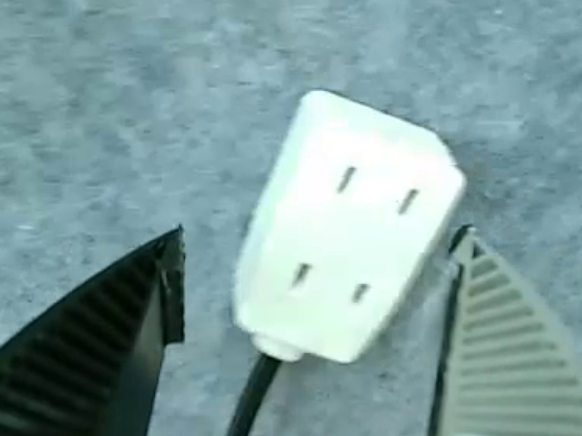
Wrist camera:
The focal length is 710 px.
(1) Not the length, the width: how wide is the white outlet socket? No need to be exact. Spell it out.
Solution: thirty-three millimetres
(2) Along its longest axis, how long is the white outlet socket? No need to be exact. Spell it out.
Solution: fifty-six millimetres
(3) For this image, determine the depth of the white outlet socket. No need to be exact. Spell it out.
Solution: one hundred twenty-nine millimetres
